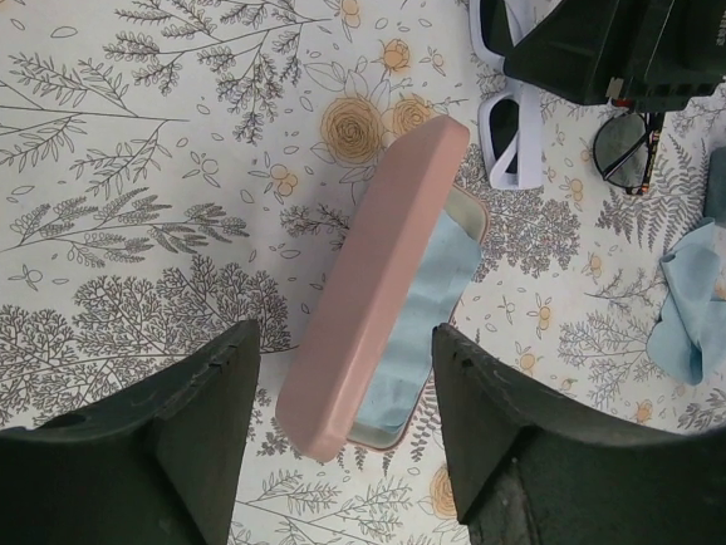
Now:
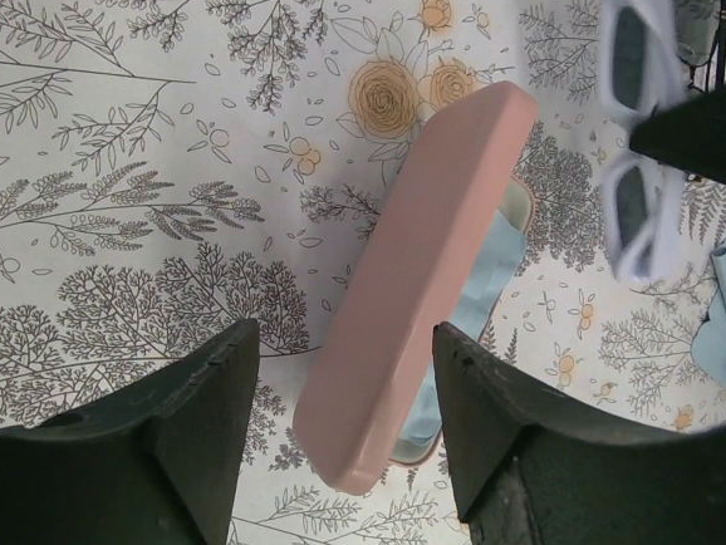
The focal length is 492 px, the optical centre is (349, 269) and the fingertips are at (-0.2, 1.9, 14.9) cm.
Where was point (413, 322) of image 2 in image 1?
[368, 315]
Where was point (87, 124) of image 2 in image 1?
[98, 158]
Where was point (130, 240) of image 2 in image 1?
[134, 254]
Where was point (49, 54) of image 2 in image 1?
[68, 101]
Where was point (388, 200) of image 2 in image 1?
[356, 216]
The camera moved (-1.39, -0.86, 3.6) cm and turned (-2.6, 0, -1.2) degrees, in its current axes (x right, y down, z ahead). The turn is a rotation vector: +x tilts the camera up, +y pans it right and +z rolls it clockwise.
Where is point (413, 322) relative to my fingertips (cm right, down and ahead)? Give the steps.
Match in image 1: (368, 315)
Lens distortion: small
Without the rotation = (368, 315) rotated by (2.6, 0, 1.2) degrees = (367, 293)
Parallax in x = 367 - 413 = -46 px
Pixels from centre = 367 - 349 = 18 px
Depth = (focal length × move right - pixels from centre × move ahead) / parallax = (492 × (-1.39) - 18 × 3.6) / (-46) = (-683.88 - 64.8) / (-46) = -748.68 / (-46) = 16.3 cm
Right of the camera = (x - centre x) × depth / focal length = (413 - 349) × 16.3 / 492 = 2.1 cm
Down from the camera = (y - centre y) × depth / focal length = (322 - 269) × 16.3 / 492 = 1.8 cm
From the fingertips = (right, down, depth) - fingertips = (2.1, 1.8, 16.3) - (-0.2, 1.9, 14.9) = (2.3, -0.1, 1.4) cm
Between the fingers? maybe
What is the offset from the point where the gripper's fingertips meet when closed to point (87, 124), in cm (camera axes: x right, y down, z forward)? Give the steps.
Match in image 1: (98, 158)
Lens distortion: small
Without the rotation = (98, 158) rotated by (2.6, 0, 1.2) degrees = (98, 129)
Parallax in x = 98 - 87 = 11 px
Pixels from centre = 98 - 349 = -251 px
Depth = (focal length × move right - pixels from centre × move ahead) / parallax = (492 × (-1.39) - (-251) × 3.6) / 11 = (-683.88 - (-903.6)) / 11 = 219.72 / 11 = 20.0 cm
Right of the camera ≈ -10.8 cm
Down from the camera ≈ -6.0 cm
From the fingertips = (right, down, depth) - fingertips = (-10.8, -6.0, 20.0) - (-0.2, 1.9, 14.9) = (-10.6, -7.9, 5.1) cm
Between the fingers? no
